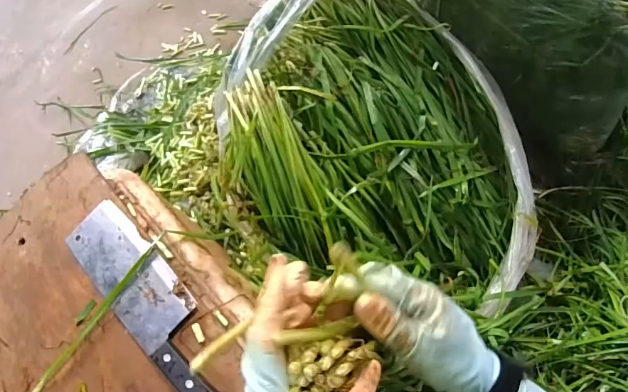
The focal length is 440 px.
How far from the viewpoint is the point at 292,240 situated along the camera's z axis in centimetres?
54.0

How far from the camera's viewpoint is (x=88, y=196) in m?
0.45

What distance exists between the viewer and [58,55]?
1154 millimetres

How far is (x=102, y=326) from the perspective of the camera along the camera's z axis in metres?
0.38

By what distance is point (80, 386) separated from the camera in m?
0.35

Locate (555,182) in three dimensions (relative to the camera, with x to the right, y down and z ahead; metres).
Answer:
(0.479, -0.043, 0.773)

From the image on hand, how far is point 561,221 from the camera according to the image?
0.73 metres

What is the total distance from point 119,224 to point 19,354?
0.616 feet

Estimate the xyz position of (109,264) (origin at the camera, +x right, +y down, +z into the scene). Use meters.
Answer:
(-0.208, 0.065, 0.404)

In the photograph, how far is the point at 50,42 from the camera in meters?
1.20

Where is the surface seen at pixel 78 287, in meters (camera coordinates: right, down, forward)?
(-0.247, 0.089, 0.402)

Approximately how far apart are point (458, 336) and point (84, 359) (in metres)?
0.35

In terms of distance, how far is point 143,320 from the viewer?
0.37 meters

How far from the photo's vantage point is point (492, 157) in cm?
62.8
